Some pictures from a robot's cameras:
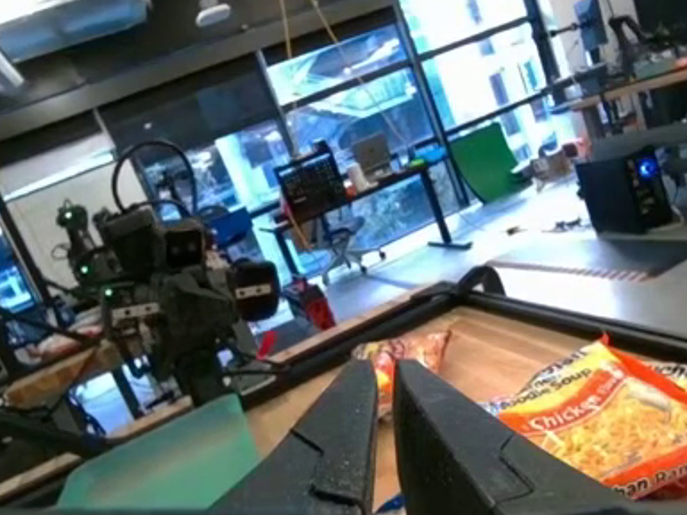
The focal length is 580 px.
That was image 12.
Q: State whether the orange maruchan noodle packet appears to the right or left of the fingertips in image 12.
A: right
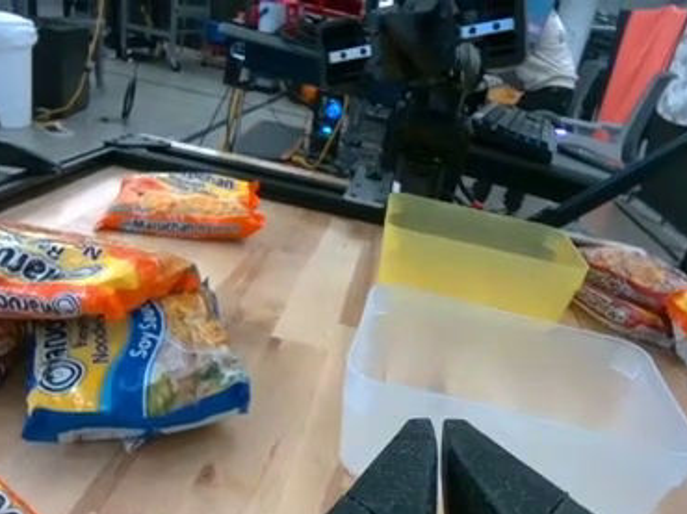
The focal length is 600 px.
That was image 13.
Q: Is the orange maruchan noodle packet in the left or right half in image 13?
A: left
